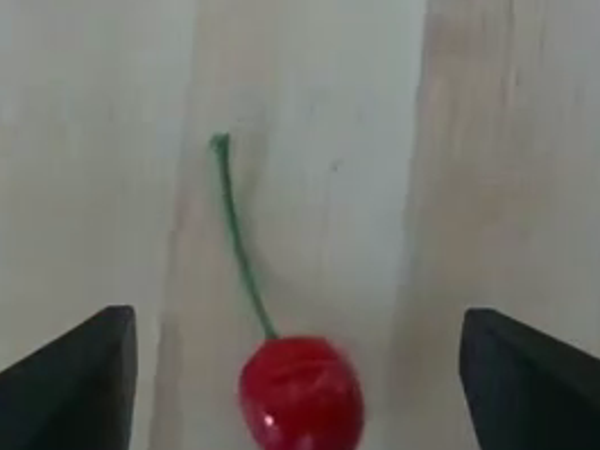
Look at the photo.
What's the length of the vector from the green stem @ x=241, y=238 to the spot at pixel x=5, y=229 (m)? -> 0.046 m
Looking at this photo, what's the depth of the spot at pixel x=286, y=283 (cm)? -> 14.9 cm
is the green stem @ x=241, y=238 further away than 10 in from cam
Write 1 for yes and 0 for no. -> 0
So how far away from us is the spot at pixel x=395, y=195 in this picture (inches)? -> 6.0 in
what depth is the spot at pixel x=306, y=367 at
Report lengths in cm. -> 13.4 cm
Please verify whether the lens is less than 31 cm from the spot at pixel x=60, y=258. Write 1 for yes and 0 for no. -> 1
